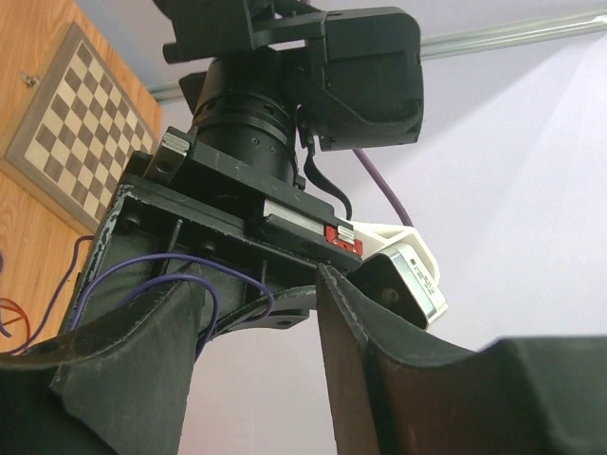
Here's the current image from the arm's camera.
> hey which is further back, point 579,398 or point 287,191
Point 287,191
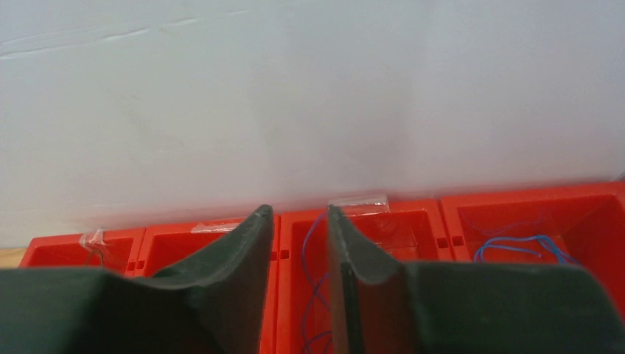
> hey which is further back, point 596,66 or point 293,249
Point 293,249
